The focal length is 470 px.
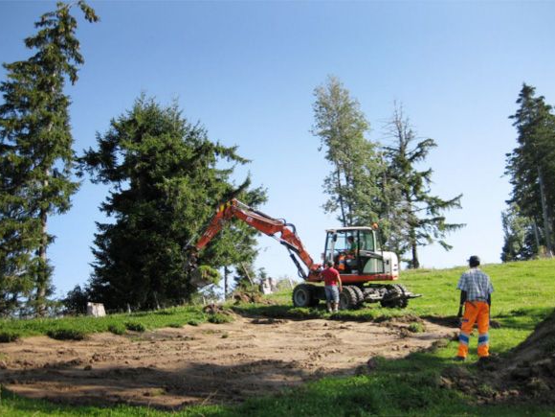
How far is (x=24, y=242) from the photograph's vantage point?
885 inches

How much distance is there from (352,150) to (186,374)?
31.6 metres

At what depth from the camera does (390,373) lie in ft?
28.2

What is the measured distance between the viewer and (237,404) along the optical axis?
7.16 m

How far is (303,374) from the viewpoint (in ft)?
31.2

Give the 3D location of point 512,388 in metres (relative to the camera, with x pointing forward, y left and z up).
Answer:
(7.57, -3.76, -2.88)

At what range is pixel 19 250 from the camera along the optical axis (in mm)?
22652

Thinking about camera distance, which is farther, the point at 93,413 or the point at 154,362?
the point at 154,362

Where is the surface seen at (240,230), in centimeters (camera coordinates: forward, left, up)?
(3088, 244, -146)

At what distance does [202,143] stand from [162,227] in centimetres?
717

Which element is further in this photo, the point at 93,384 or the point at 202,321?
the point at 202,321

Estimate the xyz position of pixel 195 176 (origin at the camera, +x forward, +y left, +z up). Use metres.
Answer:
(29.29, 5.14, 1.98)

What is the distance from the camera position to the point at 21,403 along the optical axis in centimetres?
688

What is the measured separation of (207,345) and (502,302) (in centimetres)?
1283

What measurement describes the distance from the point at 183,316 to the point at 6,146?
46.1 ft

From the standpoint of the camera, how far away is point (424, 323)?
16216 millimetres

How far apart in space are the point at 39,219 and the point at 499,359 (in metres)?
21.9

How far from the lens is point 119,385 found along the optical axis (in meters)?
8.43

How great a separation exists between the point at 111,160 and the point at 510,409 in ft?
87.6

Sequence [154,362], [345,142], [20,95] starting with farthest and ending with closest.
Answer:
[345,142] → [20,95] → [154,362]

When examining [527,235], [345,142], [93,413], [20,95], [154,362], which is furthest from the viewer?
[527,235]

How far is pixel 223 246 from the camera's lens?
2838cm

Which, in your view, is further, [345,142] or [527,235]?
[527,235]
